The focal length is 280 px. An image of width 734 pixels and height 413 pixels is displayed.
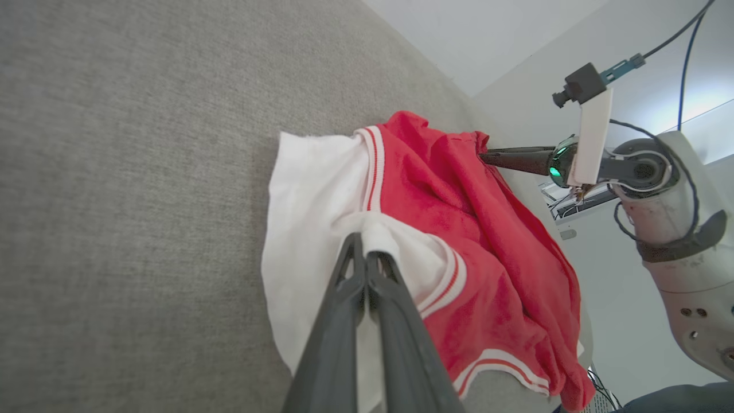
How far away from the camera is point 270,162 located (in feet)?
0.43

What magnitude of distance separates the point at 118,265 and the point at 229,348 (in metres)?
0.04

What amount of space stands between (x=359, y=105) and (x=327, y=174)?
76 millimetres

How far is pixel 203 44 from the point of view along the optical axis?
0.436 ft

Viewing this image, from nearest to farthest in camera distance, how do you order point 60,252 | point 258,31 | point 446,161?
point 60,252 → point 258,31 → point 446,161

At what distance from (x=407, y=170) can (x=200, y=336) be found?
145 millimetres

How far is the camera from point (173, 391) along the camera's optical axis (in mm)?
85

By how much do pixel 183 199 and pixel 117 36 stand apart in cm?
7.3

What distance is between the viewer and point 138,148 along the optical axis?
9.9 cm

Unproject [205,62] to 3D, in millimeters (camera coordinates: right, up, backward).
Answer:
(-74, 63, -129)

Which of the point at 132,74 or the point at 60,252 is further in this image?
the point at 132,74

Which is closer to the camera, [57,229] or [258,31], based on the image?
[57,229]

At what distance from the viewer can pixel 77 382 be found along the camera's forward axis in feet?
0.24

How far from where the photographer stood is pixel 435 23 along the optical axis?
20.63 inches

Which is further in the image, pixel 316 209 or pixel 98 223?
pixel 316 209

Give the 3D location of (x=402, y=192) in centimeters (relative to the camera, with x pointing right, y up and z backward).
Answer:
(2.5, 0.3, -18.5)

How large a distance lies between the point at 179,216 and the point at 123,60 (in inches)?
2.63

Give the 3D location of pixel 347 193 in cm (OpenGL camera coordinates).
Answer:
(-0.8, 0.2, -13.8)

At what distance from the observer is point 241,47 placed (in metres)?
0.15

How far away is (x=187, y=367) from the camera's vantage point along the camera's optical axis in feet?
0.29

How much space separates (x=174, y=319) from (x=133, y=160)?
0.06 metres

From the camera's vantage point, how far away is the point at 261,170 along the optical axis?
0.13 meters

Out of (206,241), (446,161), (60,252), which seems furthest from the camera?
(446,161)
